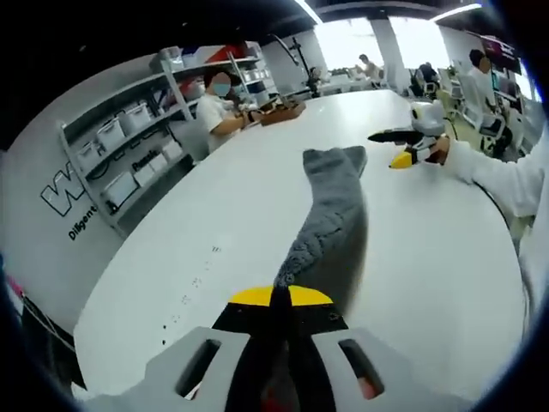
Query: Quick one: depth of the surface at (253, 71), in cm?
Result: 312
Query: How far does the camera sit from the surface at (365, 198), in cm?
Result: 32
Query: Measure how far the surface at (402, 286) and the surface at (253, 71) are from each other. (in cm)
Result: 424
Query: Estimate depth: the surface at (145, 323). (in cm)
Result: 25
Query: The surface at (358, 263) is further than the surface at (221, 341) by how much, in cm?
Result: 17
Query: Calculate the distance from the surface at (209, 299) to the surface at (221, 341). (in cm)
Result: 24
